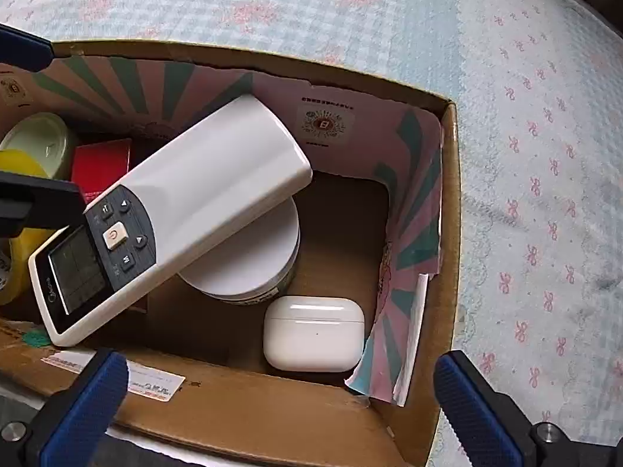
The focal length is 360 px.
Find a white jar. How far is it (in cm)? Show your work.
Position in the image: (253, 260)
Edges: (207, 295), (300, 234)
Span in the image = sqrt((300 - 207)**2 + (295 - 234)**2) = 111 px
Real span ~ 5.3 cm
Depth = focal length * real span / span in the image = 360 * 5.3 / 111 = 17.2 cm
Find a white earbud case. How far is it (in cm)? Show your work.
Position in the image: (313, 331)
Edges: (263, 334), (365, 334)
Span in the image = 365 - 263 = 102 px
Real span ~ 5.7 cm
Depth = focal length * real span / span in the image = 360 * 5.7 / 102 = 20.1 cm
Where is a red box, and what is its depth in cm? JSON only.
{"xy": [100, 163], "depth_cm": 19.9}
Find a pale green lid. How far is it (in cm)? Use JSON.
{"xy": [41, 138], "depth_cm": 19.6}
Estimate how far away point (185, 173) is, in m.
0.162
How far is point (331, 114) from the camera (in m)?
0.175
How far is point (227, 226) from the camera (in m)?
0.159
